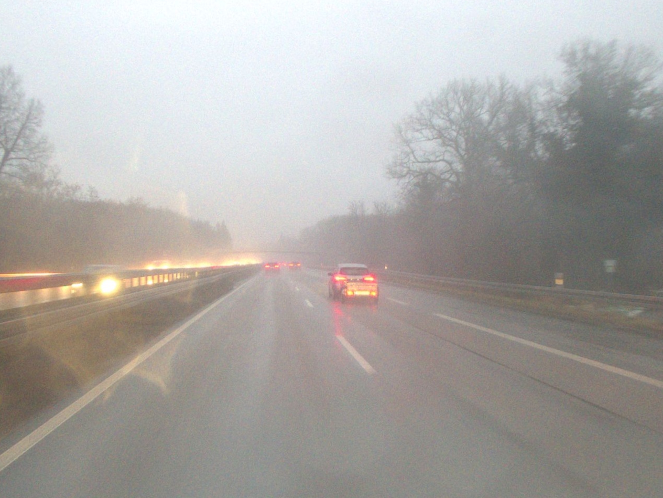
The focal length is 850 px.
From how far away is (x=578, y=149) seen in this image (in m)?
62.5

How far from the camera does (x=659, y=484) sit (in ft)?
20.1

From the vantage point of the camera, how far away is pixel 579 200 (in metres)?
61.6

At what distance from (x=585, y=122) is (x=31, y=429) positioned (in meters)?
57.8

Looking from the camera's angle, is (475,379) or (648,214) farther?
(648,214)

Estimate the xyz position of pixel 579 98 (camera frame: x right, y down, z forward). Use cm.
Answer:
(1710, -986, 5937)

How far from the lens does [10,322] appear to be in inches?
467

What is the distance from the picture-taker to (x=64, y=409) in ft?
27.8

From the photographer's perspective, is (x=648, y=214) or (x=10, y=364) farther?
(x=648, y=214)

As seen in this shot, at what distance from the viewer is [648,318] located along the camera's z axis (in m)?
25.2

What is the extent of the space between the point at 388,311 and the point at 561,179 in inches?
1300

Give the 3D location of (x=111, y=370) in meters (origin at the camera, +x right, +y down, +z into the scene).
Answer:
(-3.05, 1.60, 11.60)

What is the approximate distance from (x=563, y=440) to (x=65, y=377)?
238 inches

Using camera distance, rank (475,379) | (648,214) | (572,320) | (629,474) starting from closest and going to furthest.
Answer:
(629,474) → (475,379) → (572,320) → (648,214)

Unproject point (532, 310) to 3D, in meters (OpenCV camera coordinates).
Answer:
(7.35, 2.14, 31.34)

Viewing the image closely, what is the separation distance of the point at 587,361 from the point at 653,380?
260 cm

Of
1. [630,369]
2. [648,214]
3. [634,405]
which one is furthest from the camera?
[648,214]

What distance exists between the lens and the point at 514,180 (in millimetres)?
61049

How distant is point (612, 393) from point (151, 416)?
18.4 ft

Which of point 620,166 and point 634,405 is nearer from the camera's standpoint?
point 634,405

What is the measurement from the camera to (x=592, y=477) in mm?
6327

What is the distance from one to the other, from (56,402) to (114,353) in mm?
4751

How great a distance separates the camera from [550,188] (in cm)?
6131
